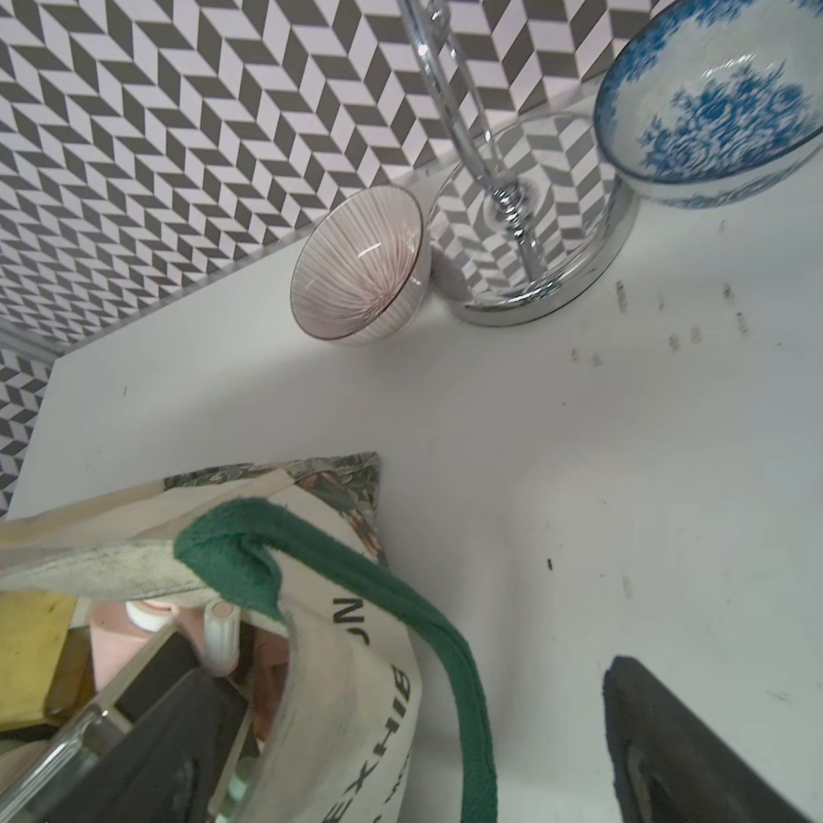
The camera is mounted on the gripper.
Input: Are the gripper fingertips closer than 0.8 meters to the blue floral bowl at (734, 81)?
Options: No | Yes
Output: Yes
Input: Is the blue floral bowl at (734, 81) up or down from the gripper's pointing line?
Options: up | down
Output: up
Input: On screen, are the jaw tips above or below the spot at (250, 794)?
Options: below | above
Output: above
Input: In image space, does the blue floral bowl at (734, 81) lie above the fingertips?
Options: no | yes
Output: yes
